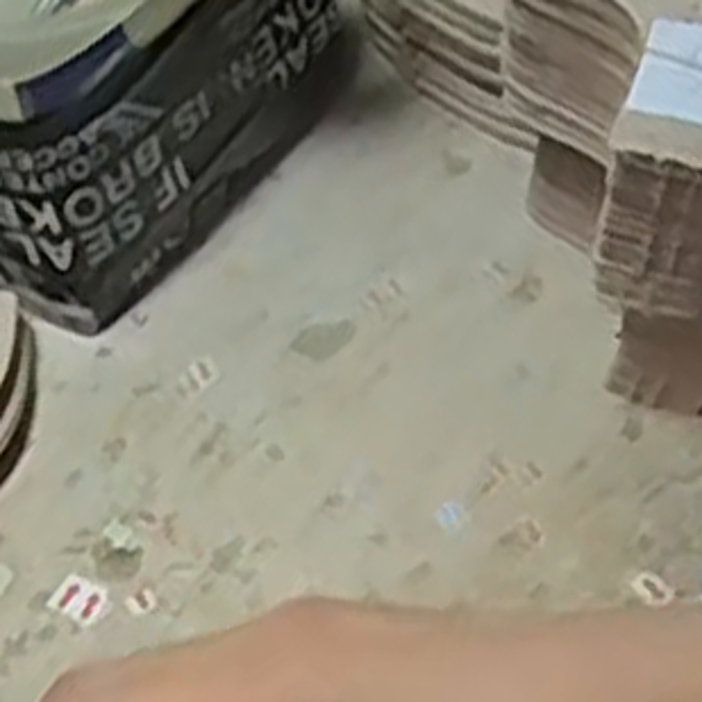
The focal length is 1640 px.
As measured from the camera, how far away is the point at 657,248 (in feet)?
1.263

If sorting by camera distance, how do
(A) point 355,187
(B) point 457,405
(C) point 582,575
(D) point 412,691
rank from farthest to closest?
(A) point 355,187
(B) point 457,405
(C) point 582,575
(D) point 412,691

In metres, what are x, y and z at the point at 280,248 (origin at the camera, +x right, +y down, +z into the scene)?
(-0.021, -0.031, 0.505)

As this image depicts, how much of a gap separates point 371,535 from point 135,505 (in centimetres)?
6.7

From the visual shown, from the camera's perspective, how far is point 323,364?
1.553 ft

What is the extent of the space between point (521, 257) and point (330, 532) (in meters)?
0.108

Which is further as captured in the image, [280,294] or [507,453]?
[280,294]

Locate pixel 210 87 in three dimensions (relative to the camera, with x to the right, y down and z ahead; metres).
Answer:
(-0.041, -0.076, 0.478)

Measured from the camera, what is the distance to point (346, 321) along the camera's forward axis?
18.94 inches

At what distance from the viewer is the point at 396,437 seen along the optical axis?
452mm

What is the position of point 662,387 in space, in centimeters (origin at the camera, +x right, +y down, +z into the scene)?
(8.4, 1.0, 43.9)

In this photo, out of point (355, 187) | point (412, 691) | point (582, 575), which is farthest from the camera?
point (355, 187)

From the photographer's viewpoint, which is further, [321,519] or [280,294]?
[280,294]

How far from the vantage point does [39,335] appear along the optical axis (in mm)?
494

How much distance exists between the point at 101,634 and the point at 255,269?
12.8 centimetres

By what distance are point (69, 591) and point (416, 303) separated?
0.429 feet

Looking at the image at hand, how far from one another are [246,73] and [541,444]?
0.144 m

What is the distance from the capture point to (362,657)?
29.2 cm

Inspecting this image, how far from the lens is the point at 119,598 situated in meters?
0.432

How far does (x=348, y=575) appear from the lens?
0.426 metres

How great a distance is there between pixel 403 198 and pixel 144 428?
114mm

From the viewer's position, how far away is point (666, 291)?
1.300 feet

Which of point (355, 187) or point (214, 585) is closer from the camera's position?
point (214, 585)
